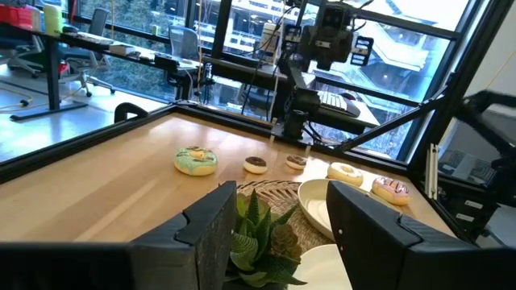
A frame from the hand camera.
Operator: Which border of the image, left or right, is farther from the white-frosted donut located at x=343, y=172?
Robot: Left.
Operator: From the camera's spot, on which side of the mini brown-frosted donut located at x=255, y=164 should I tell someone to look for the white-frosted donut located at x=343, y=172, left or right?
Robot: Right.
